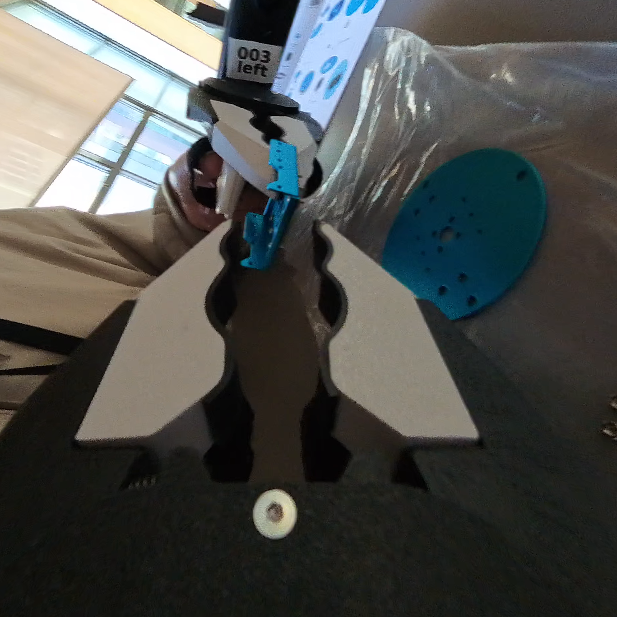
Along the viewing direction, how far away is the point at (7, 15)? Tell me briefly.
About 257.2 cm from the camera.

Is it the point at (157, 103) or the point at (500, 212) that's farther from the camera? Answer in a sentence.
The point at (157, 103) is further away.

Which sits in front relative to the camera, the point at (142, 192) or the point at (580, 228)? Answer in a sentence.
The point at (580, 228) is closer to the camera.

